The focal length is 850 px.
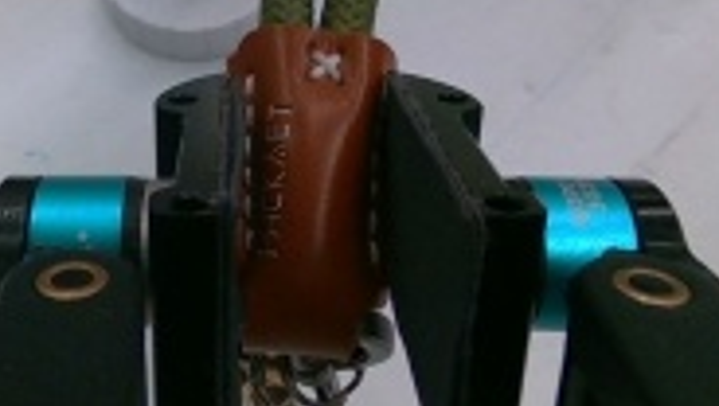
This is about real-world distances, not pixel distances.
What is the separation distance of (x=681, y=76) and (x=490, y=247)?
0.218m

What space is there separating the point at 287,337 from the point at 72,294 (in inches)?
1.28

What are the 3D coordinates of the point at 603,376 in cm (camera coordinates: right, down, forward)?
(1.8, 1.3, 7.2)

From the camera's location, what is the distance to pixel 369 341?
0.329ft

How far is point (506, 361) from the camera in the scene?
0.081m

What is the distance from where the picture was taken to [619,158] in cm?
26.0

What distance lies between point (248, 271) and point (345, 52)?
1.05 inches

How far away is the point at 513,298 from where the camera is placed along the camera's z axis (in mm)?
78

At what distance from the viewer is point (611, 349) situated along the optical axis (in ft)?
0.231

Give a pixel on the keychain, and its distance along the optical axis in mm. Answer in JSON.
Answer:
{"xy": [306, 197], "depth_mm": 94}

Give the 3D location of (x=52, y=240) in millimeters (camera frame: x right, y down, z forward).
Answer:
(-30, 4, 81)

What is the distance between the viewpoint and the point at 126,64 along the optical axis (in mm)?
250

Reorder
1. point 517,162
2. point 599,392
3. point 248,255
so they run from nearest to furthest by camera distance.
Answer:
point 599,392
point 248,255
point 517,162

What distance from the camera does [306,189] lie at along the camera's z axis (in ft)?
0.307

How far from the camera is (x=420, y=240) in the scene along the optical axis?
0.088 meters

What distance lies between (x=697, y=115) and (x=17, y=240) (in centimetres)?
23.1

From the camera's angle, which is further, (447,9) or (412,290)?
(447,9)

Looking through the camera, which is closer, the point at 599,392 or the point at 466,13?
the point at 599,392
